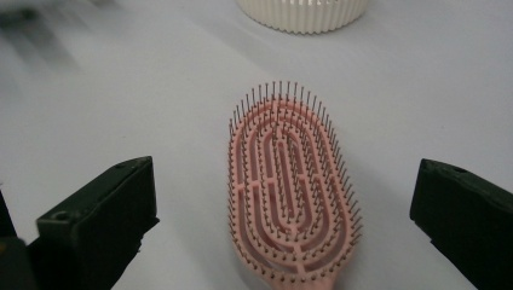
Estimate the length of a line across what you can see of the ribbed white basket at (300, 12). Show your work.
Real size ≈ 10.4 cm
Edges: (251, 16), (357, 16)
Size in pixels = 357 − 251 = 106 px
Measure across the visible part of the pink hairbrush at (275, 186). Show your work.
Real size ≈ 7.6 cm
Edges: (229, 186), (350, 186)
Size in pixels = 350 − 229 = 121 px
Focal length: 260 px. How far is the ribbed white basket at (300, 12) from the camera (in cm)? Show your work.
Distance = focal length × real size ÷ size in pixels = 260 × 10.4 ÷ 106 = 25.5 cm
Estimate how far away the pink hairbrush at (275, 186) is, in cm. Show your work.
Distance = focal length × real size ÷ size in pixels = 260 × 7.6 ÷ 121 = 16.3 cm
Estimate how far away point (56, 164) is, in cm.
19.5
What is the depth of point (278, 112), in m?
0.187
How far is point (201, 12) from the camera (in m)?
0.292
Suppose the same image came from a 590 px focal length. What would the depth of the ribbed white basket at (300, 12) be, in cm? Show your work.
Distance = focal length × real size ÷ size in pixels = 590 × 10.4 ÷ 106 = 57.9 cm
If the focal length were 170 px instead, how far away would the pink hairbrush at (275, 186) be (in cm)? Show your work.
Distance = focal length × real size ÷ size in pixels = 170 × 7.6 ÷ 121 = 10.7 cm
